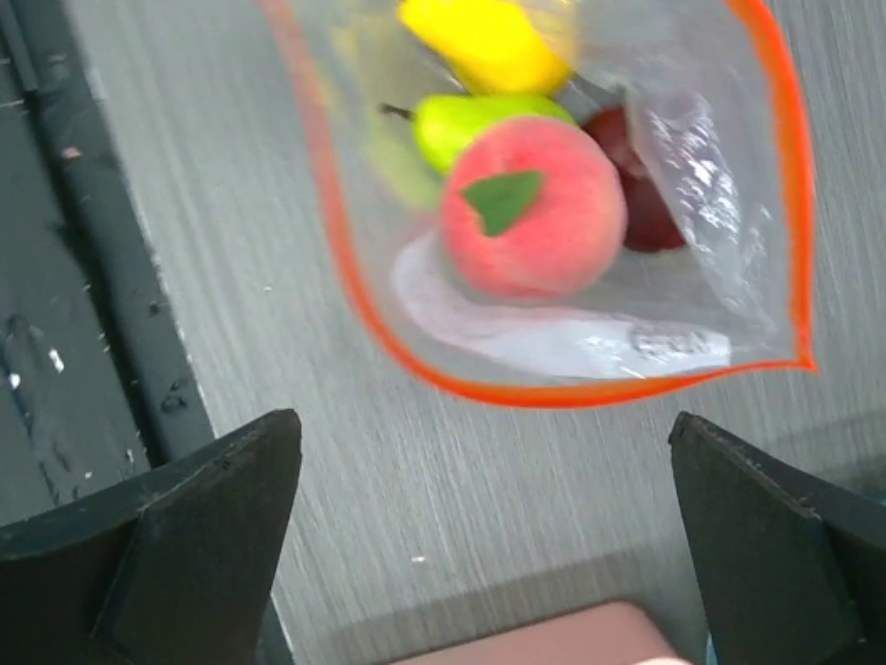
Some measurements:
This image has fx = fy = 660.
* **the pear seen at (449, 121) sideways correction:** left by 2 cm
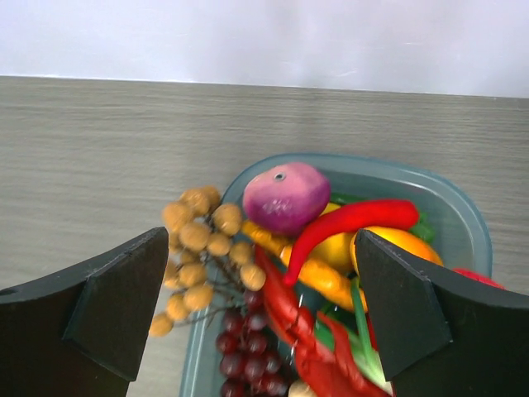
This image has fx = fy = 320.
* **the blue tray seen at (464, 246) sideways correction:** right by 18 cm
